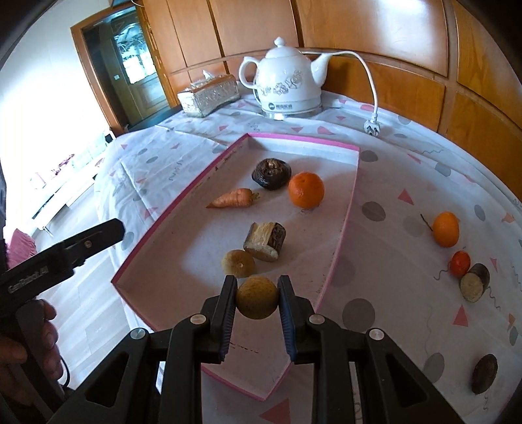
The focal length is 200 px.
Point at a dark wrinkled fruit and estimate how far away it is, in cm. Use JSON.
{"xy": [271, 174], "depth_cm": 23.5}
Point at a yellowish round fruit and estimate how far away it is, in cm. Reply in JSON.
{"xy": [257, 297], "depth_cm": 10.3}
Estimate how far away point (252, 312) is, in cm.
10.3
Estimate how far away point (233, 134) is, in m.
0.384
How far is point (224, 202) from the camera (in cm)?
23.3
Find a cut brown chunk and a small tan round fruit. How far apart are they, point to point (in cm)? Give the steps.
Cut brown chunk: pixel (265, 240), depth ≈ 16.5 cm
Small tan round fruit: pixel (238, 263), depth ≈ 16.5 cm
Difference across the image ≈ 2.9 cm
Depth difference = 16.5 - 16.5 = 0.0 cm
Straight-line distance = √(difference across the image² + depth difference²) = √(2.9² + 0.0²) = 2.9 cm
